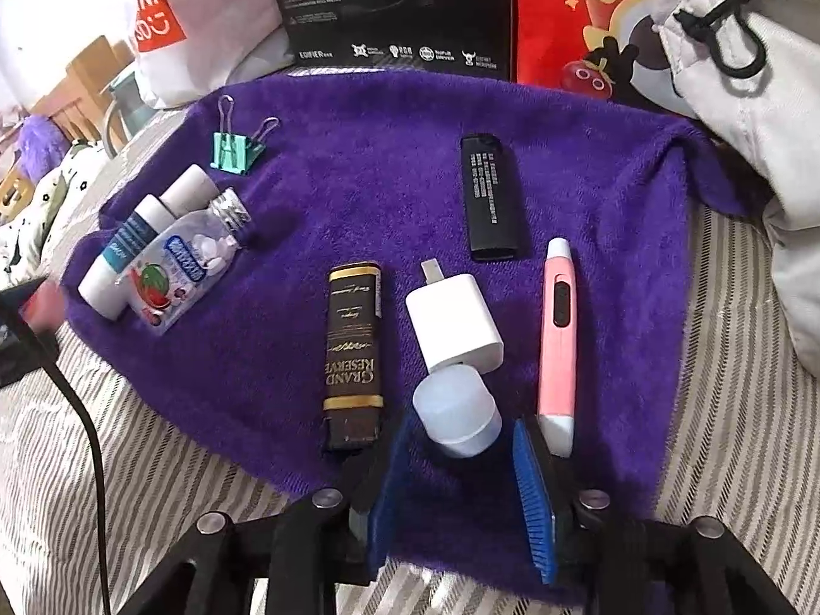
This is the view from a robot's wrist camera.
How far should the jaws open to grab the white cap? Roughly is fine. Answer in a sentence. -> In reality, the white cap is 2 cm wide.
